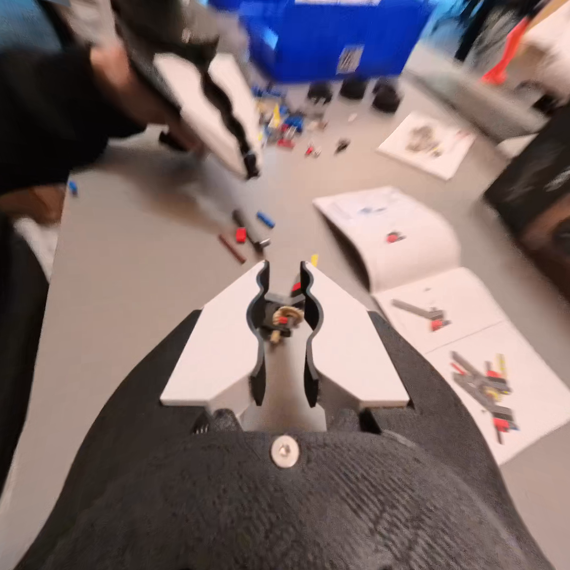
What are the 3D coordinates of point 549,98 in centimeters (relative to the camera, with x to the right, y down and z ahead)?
(174.9, -122.9, 157.8)

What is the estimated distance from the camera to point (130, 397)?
0.208 ft

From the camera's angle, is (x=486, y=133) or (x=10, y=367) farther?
(x=486, y=133)

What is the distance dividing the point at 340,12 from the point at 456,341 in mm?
493

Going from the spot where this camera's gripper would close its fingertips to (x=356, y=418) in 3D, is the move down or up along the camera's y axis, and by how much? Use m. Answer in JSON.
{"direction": "down", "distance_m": 0.047}

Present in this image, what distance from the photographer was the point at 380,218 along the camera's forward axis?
0.24 m

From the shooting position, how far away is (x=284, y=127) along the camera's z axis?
1.118 ft

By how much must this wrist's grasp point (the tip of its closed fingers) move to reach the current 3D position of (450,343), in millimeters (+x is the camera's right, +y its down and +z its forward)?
(135, 62, 43)

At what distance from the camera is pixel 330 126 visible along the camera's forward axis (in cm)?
36.2

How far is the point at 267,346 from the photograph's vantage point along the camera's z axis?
184 mm

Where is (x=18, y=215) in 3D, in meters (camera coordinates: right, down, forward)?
(-0.772, -0.203, 0.694)

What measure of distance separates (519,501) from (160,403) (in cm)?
22.1

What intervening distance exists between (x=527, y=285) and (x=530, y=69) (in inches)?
11.13

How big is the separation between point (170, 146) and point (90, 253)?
150 mm

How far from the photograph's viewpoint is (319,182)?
292 mm

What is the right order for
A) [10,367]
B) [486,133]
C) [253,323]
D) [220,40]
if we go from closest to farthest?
1. [253,323]
2. [10,367]
3. [220,40]
4. [486,133]

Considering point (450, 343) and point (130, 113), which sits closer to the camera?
point (450, 343)

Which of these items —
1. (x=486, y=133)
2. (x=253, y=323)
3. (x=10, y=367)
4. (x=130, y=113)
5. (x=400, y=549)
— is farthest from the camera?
(x=486, y=133)

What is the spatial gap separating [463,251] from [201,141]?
271mm

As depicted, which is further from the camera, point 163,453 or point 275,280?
point 275,280

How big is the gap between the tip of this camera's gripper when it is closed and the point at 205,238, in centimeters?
11.4

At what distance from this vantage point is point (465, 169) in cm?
33.1

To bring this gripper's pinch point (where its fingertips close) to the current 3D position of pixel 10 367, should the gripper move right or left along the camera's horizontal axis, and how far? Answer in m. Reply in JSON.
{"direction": "left", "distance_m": 0.194}

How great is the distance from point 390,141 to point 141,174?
338 mm

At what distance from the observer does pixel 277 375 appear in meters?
0.17

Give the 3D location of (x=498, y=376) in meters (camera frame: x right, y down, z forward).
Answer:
(0.165, 0.071, 0.185)

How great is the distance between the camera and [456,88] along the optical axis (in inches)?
18.84
